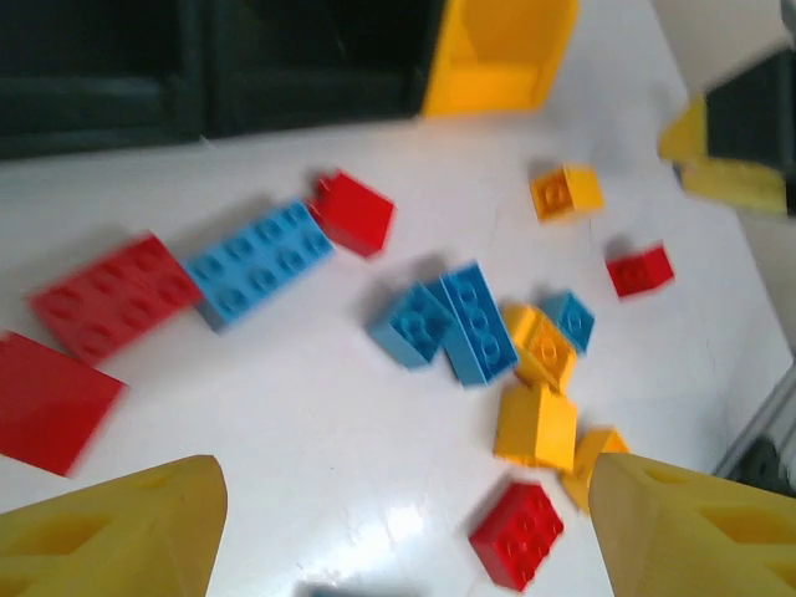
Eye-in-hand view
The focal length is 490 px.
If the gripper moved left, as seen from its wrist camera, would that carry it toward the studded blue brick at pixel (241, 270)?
yes

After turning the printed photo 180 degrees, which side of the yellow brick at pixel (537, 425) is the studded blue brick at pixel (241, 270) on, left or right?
right

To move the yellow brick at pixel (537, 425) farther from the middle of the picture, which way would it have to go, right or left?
right

